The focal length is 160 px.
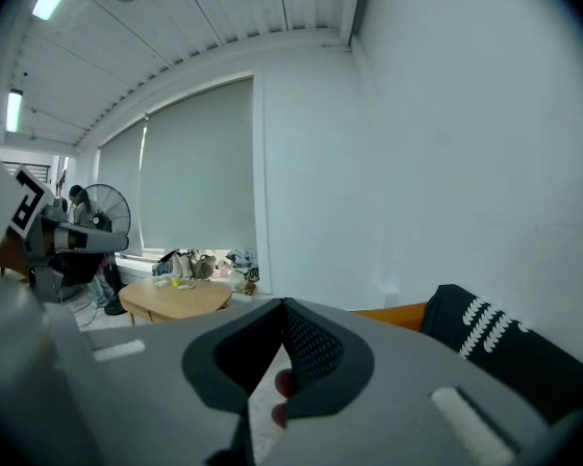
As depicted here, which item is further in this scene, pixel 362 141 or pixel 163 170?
pixel 163 170

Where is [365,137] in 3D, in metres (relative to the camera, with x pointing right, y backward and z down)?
(0.589, -1.049, -0.739)

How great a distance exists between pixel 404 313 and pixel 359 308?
74.0 cm

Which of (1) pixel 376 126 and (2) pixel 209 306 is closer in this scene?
(2) pixel 209 306

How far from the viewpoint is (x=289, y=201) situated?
119.2 centimetres

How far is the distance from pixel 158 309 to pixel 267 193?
1104 millimetres

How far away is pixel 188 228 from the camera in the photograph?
1500 millimetres

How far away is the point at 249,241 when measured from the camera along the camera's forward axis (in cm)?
141.0

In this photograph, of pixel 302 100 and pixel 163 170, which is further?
pixel 163 170

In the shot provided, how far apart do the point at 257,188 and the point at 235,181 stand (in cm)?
30.1

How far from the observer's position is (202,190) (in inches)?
55.74

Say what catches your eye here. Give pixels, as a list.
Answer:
- fan (103, 218)

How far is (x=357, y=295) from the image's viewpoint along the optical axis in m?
1.215

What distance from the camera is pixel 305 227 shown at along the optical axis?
1.200 meters

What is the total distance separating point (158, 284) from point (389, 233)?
6.145 ft

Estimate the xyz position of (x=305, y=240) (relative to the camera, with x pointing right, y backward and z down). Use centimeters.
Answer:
(10.9, -121.4, 6.1)

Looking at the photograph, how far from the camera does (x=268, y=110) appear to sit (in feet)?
3.654

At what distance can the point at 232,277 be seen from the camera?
1.319m
